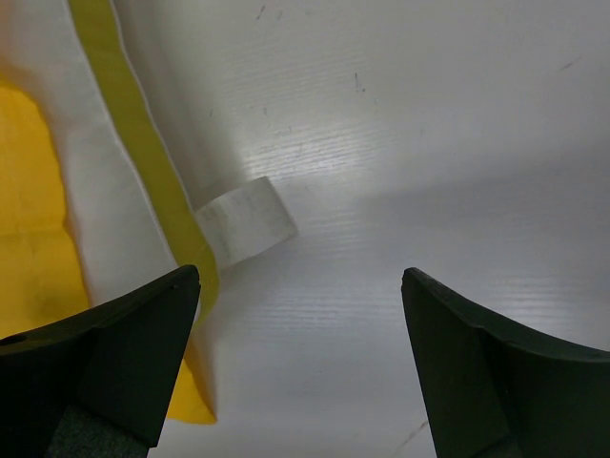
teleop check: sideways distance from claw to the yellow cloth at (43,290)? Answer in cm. 17.3 cm left
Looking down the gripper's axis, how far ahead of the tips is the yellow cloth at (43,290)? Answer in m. 0.042 m
